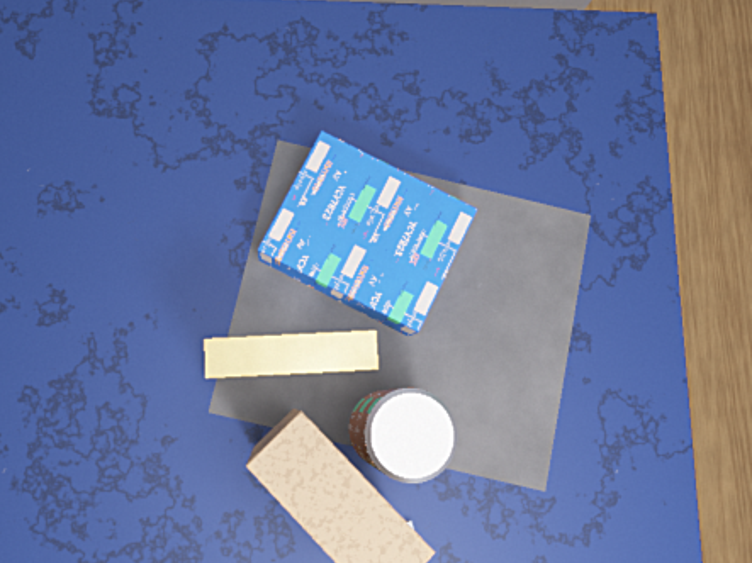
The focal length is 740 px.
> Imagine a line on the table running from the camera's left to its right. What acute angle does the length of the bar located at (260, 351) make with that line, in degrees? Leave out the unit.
4
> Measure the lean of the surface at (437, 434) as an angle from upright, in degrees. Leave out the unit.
90
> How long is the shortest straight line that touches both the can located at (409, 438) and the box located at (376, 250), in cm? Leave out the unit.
4.9
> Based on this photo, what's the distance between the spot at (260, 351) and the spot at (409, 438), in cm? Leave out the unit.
16.8
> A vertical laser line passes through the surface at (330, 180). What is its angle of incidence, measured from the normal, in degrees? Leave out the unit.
0
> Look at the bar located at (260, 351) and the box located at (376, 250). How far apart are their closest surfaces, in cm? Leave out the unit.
1.0
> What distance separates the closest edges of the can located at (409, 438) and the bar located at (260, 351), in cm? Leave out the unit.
1.9
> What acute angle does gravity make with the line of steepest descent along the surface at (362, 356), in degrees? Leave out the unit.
90
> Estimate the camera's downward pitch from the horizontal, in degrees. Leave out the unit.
78
